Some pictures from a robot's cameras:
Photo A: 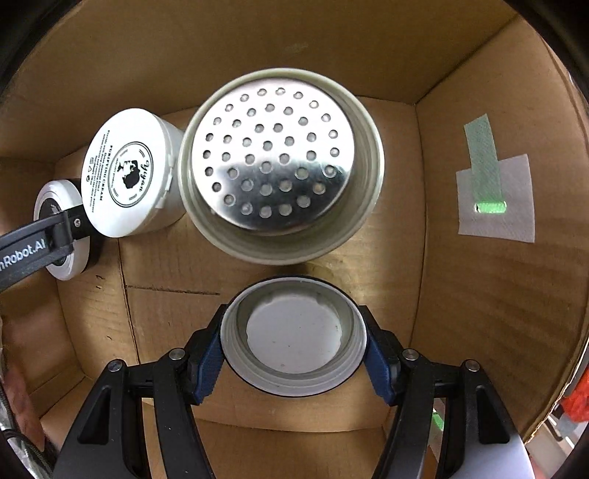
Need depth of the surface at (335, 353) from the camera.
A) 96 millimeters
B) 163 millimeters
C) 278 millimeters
A
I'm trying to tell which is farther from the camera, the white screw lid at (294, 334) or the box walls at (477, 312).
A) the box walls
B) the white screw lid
B
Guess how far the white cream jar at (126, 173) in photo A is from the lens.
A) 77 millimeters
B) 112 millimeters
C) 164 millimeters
A
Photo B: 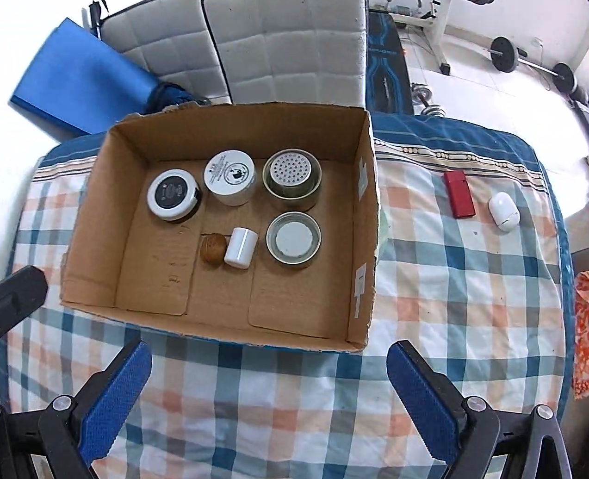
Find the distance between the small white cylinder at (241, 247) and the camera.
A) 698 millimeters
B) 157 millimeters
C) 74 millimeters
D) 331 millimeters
D
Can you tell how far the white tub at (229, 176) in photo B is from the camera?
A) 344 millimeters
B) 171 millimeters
A
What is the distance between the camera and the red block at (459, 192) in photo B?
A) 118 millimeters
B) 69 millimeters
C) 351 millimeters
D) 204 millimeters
C
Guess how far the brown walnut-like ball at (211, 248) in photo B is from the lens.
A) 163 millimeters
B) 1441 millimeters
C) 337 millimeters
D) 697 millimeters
C
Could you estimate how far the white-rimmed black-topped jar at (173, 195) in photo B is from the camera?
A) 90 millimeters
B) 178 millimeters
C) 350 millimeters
C
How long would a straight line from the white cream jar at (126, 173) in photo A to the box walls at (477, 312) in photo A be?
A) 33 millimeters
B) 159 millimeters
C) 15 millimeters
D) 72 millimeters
B
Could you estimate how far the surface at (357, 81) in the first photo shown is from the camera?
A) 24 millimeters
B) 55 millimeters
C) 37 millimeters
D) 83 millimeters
D
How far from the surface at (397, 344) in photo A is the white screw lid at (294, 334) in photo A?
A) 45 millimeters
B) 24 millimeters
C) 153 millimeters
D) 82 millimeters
A
